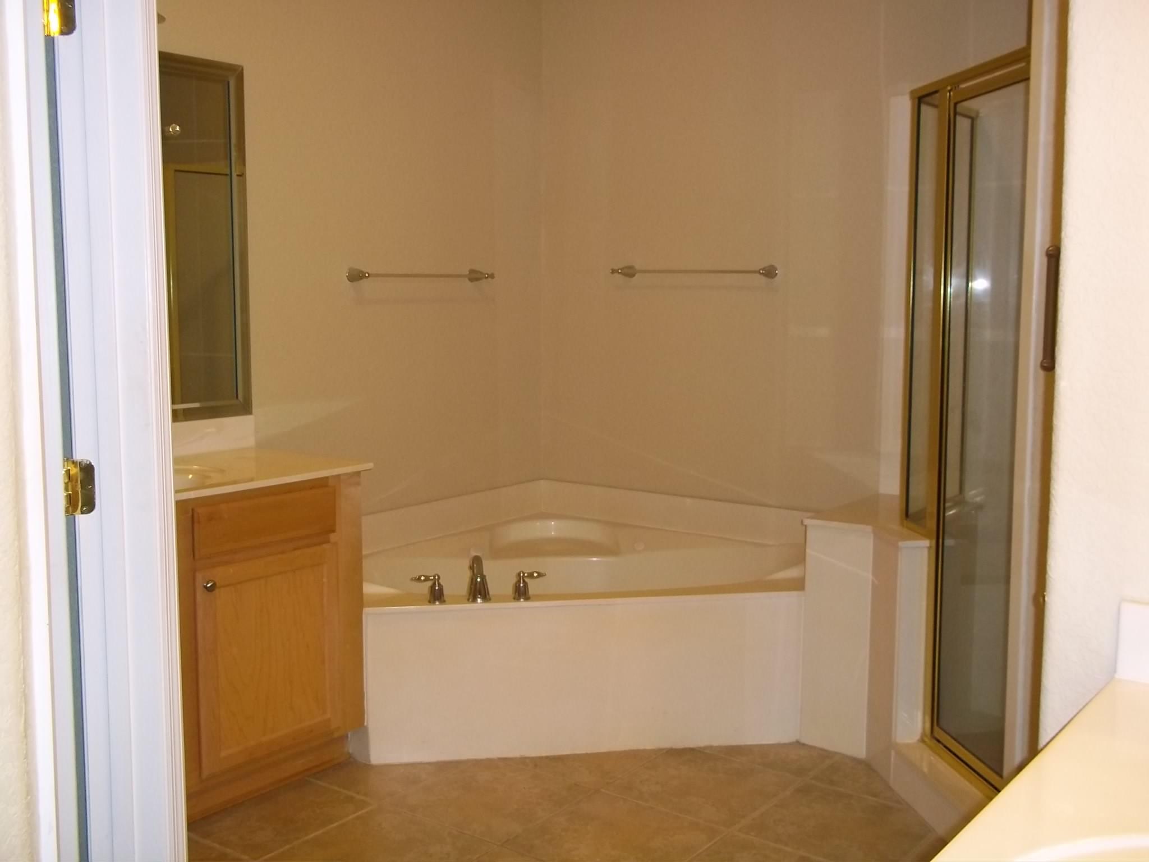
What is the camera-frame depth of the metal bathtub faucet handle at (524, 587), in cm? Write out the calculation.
Opposite edges: (534, 570), (513, 600)
Physical size across the view: about 11.0 cm
Apparent size = sqrt((534 - 513)^2 + (600 - 570)^2) = 37 px
Focal length: about 1190 px
Distance = focal length * physical size / apparent size = 1190 * 11.0 / 37 = 353.8 cm
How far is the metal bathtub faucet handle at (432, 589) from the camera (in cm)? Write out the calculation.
Opposite edges: (411, 580), (441, 580)
Physical size across the view: about 9.0 cm
Apparent size = 441 - 411 = 30 px
Distance = focal length * physical size / apparent size = 1190 * 9.0 / 30 = 357.0 cm
